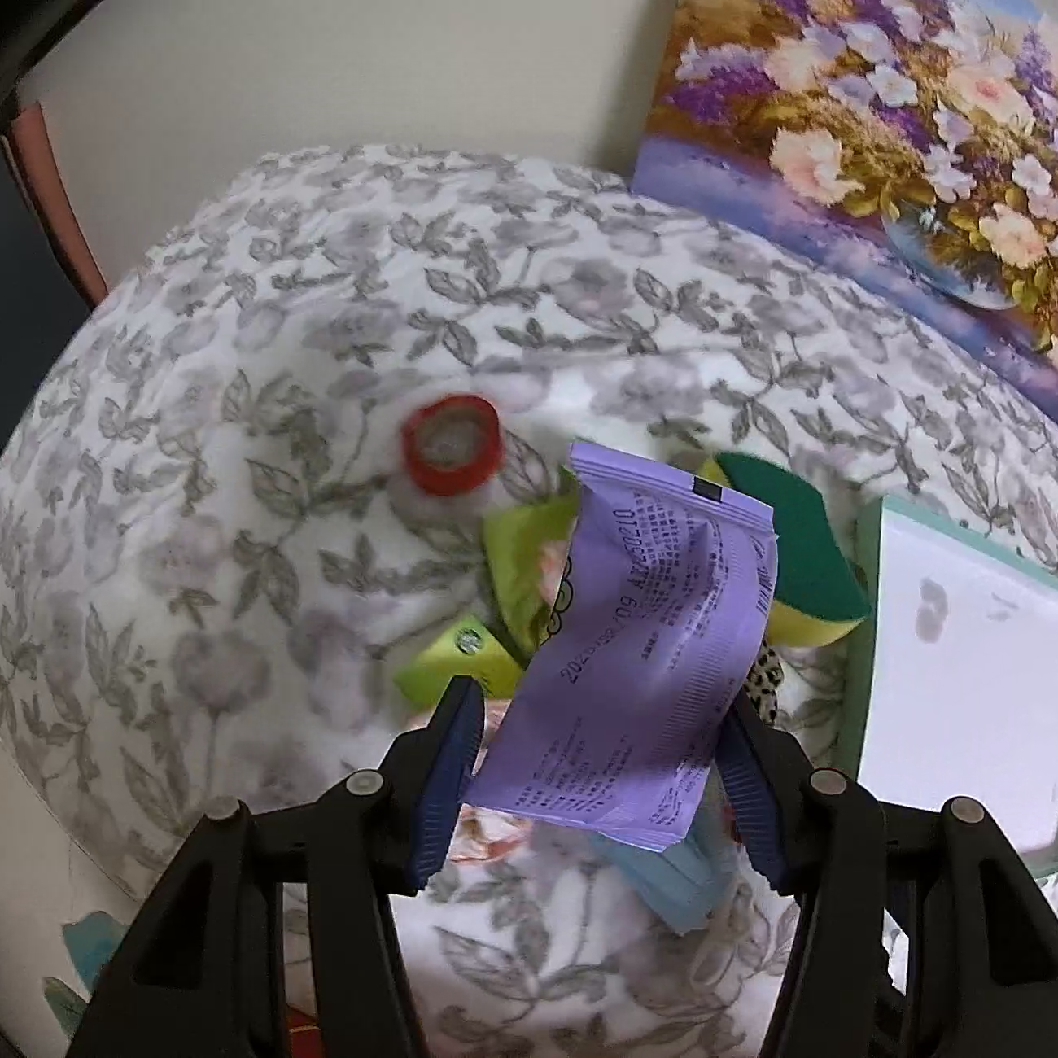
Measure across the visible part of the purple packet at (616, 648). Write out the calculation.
Real span ≈ 4.3 cm
Opposite edges: (548, 628), (739, 686)
Span in the image = √((739 - 548)² + (686 - 628)²) = 200 px
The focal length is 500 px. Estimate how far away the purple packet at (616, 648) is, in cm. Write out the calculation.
Depth = focal length · real span / span in the image = 500 · 4.3 / 200 = 10.8 cm
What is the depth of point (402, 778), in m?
0.079
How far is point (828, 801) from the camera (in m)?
0.070
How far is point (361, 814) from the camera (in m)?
0.066
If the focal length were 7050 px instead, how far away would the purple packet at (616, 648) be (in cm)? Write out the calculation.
Depth = focal length · real span / span in the image = 7050 · 4.3 / 200 = 151.6 cm
